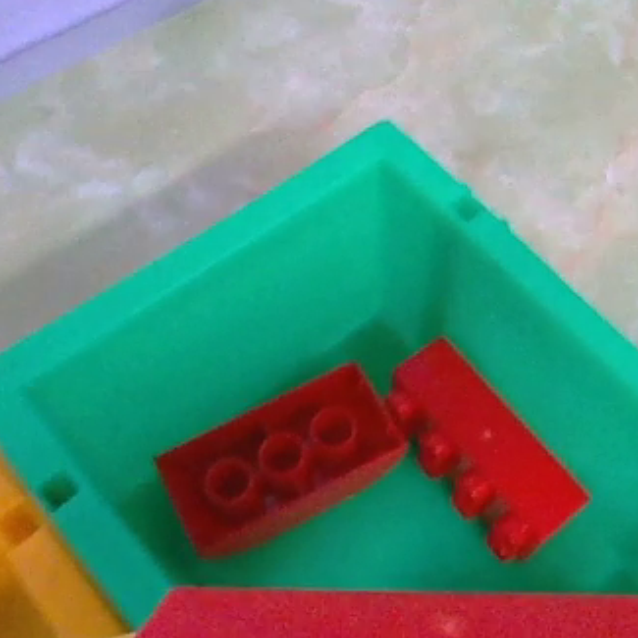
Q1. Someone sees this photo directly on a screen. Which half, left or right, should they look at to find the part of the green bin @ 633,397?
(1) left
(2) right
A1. (2) right

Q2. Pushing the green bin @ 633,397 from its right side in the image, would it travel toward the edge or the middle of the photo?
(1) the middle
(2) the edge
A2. (1) the middle

